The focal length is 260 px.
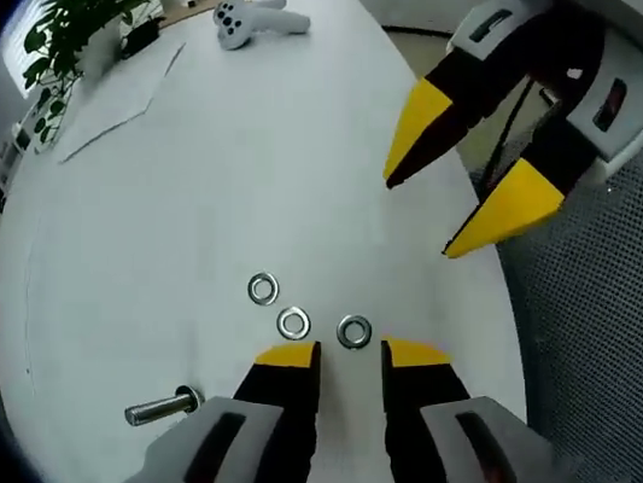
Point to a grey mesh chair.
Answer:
[621,333]

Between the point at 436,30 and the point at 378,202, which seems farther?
the point at 436,30

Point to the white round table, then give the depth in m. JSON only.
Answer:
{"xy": [247, 152], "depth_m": 0.191}

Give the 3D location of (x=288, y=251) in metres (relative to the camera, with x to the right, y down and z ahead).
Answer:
(-0.020, 0.006, 0.159)

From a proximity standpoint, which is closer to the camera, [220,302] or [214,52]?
[220,302]

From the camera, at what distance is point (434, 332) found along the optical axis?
133 mm

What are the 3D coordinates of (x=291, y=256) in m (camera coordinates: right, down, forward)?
(-0.019, 0.009, 0.158)

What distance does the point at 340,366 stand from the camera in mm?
132

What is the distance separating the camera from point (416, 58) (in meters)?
1.384

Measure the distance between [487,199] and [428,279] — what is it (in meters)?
0.080

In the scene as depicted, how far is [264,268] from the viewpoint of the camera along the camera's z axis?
0.156 metres

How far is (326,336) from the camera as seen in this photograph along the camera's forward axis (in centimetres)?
13.9

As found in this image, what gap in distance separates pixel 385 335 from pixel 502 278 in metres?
0.088

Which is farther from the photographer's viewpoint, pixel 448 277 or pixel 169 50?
pixel 169 50

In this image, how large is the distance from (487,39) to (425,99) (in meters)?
0.043

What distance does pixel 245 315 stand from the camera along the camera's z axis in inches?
5.78

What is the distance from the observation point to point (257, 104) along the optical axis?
0.213 metres

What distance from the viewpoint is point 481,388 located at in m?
0.115

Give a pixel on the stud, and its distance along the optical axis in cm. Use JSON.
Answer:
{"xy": [163, 407], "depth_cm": 9.7}

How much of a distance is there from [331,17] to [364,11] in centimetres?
6.8
